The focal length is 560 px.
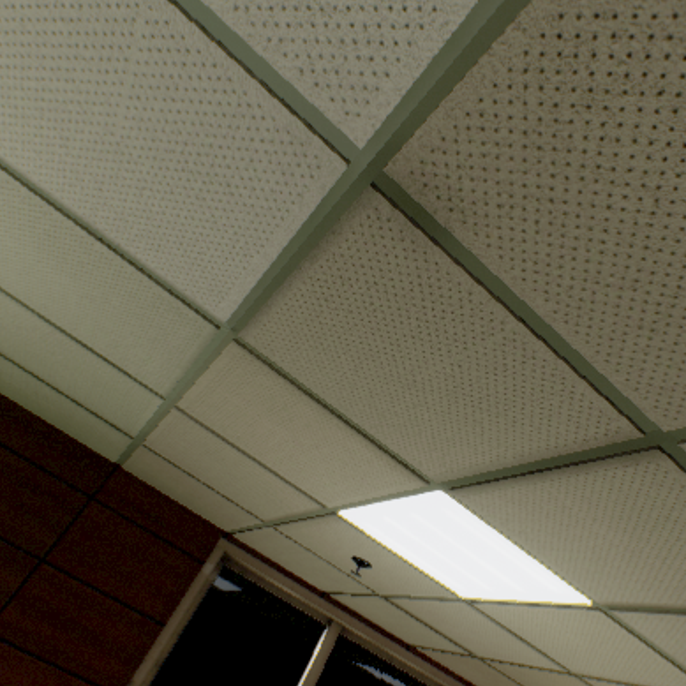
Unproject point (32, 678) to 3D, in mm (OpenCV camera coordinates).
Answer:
(-2017, 2227, 3880)

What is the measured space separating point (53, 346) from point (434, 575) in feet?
7.67

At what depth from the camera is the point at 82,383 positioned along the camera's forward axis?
329cm

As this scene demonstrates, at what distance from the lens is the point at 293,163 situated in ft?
4.23

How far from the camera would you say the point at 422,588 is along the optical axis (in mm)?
3394

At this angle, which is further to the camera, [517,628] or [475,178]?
[517,628]

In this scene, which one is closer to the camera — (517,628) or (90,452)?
(517,628)

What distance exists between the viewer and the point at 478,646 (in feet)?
12.8

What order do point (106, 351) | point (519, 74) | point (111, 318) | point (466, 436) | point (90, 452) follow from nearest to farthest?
point (519, 74) → point (466, 436) → point (111, 318) → point (106, 351) → point (90, 452)

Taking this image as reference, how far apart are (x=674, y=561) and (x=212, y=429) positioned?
84.6 inches

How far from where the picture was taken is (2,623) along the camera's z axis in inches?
154

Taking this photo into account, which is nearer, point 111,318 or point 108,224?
point 108,224

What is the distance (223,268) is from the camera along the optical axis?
175 centimetres

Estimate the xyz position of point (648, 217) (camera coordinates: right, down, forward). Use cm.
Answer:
(54, -22, 96)

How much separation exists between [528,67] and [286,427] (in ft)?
5.98

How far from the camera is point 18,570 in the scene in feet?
13.3

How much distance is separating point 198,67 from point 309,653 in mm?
4842

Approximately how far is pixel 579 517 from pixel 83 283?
2.01 meters

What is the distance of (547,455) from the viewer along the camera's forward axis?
5.44ft

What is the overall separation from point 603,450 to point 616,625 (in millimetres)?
1451

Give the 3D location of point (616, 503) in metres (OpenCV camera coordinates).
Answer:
(0.87, 0.51, 1.67)

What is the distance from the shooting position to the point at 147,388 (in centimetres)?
287

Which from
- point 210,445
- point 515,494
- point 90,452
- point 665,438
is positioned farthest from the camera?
point 90,452
